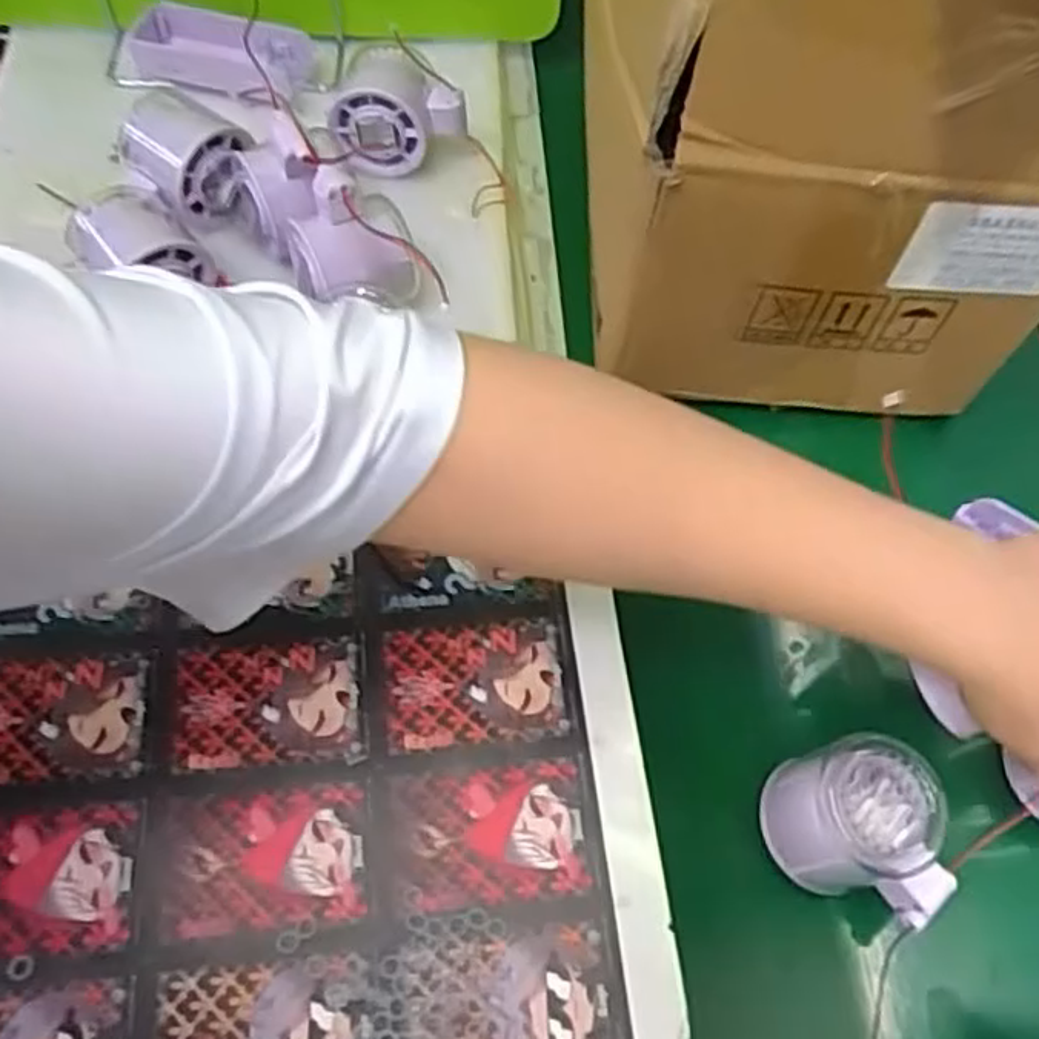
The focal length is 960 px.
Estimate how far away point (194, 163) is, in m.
0.515
